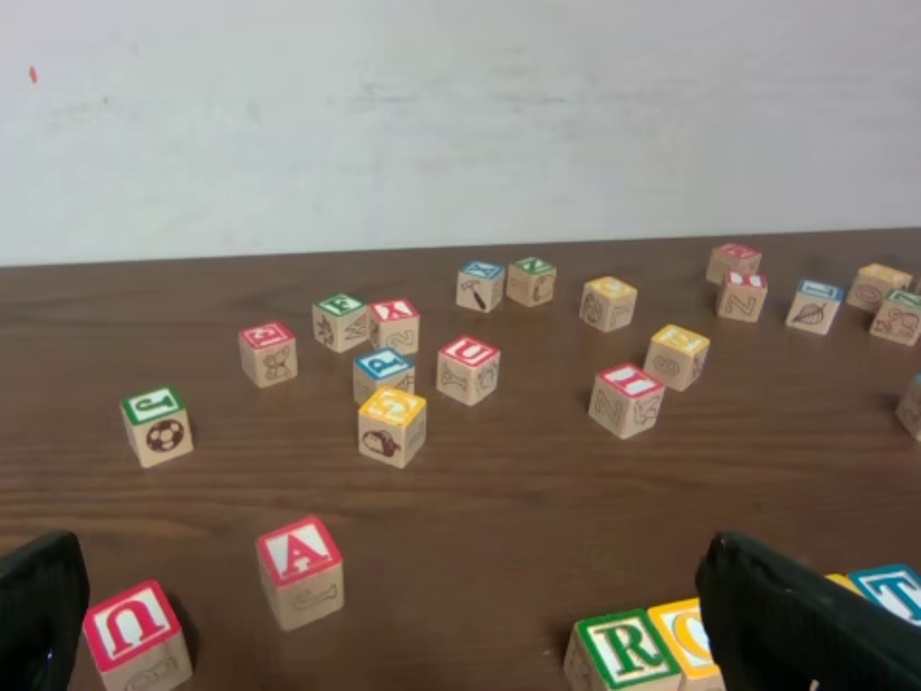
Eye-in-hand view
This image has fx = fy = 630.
Query: vertical gripper-frame offset to the blue-lettered cube at pixel x=893, y=586? No need to be exact.
Result: 127 millimeters down.
Query: Along the approach vector, what's the offset from the TCP to the blue-lettered cube at pixel x=893, y=586? No need to be exact.
Result: Approximately 113 millimeters.
Query: Tell me if the blue-lettered cube at pixel x=893, y=586 is further right than the fingers.
Result: Yes.
